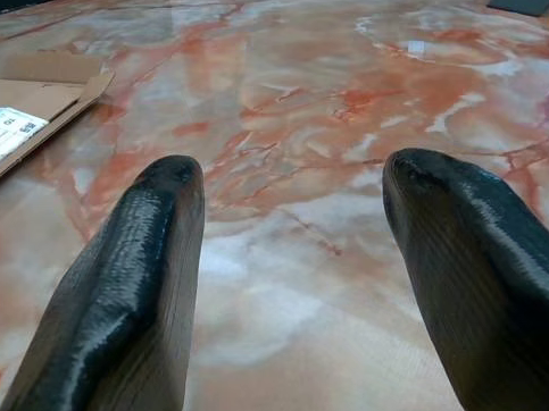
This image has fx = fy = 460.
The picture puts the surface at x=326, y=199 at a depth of 10 inches.
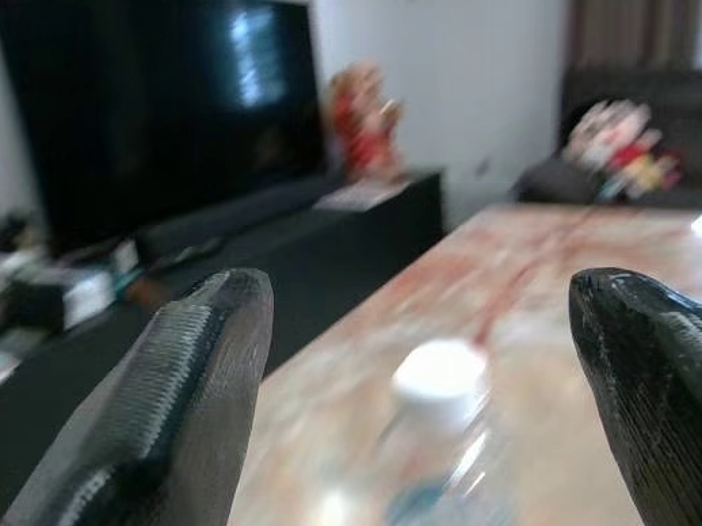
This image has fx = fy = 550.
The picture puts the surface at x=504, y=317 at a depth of 20 inches.
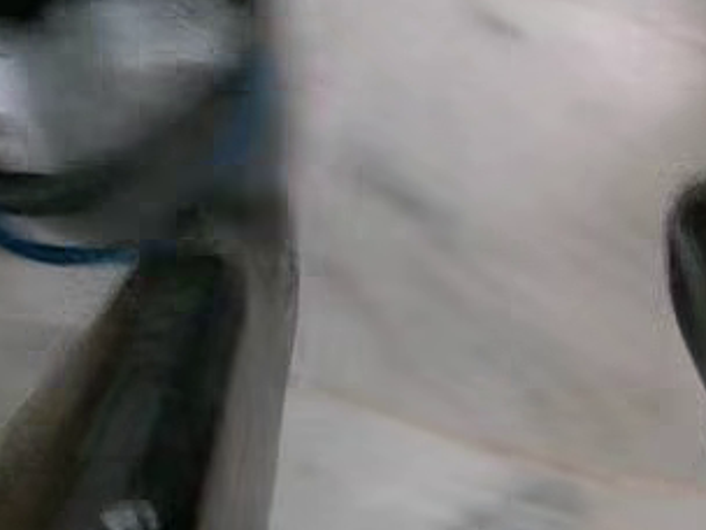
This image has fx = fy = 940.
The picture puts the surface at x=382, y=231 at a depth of 29 inches.
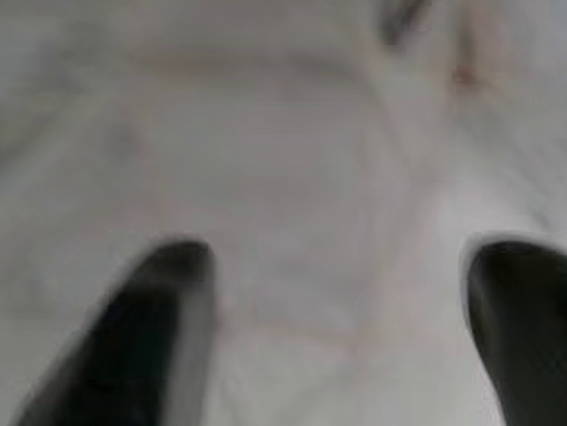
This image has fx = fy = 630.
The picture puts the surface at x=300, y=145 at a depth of 33 inches.
